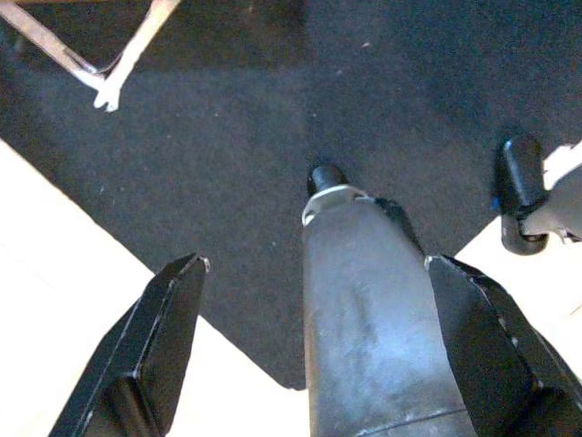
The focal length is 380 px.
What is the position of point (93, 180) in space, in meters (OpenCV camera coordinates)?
(-0.355, -0.068, 0.664)

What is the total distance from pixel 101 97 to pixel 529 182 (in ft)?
2.393

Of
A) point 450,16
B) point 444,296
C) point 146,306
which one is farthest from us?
point 450,16

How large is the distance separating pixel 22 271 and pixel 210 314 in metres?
0.405

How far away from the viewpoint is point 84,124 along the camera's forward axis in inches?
25.29

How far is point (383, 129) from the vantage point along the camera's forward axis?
0.620 metres

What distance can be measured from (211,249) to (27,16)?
491mm

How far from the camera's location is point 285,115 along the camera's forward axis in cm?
62.1

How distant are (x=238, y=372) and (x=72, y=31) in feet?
2.216

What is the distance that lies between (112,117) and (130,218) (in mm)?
179

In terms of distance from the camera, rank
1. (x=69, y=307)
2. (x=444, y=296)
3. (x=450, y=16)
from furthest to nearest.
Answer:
1. (x=69, y=307)
2. (x=450, y=16)
3. (x=444, y=296)

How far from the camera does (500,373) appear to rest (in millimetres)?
73

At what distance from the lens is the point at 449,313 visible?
0.325 feet

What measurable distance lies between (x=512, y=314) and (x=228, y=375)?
73.8cm

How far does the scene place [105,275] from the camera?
72.7 cm

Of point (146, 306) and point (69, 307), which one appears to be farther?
point (69, 307)

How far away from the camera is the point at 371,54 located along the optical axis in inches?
23.24

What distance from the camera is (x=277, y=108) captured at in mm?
619

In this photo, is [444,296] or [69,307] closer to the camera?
[444,296]

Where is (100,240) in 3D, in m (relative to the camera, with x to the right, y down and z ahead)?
(-0.364, 0.041, 0.708)

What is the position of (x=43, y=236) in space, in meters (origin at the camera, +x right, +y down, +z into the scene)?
(-0.484, 0.035, 0.723)

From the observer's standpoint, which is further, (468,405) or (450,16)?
(450,16)

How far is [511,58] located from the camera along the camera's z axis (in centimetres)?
58.0
